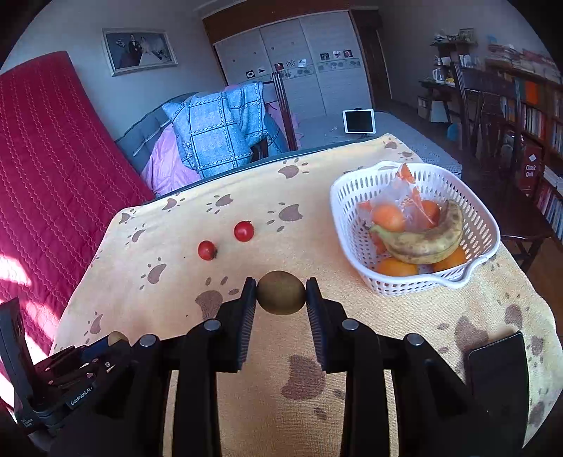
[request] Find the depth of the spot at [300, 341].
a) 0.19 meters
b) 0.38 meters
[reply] a
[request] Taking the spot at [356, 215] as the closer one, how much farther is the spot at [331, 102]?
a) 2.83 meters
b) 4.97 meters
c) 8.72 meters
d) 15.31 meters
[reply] a
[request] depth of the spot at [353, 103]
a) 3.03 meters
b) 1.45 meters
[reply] a
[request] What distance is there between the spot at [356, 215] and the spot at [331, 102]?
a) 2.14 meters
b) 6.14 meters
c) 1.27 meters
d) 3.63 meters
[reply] d
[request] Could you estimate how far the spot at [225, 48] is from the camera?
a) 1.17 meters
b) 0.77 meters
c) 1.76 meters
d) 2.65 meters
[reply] d
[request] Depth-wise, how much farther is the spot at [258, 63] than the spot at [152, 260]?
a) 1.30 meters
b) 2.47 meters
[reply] b
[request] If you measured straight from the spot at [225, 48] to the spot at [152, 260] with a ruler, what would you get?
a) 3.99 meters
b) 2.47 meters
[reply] a
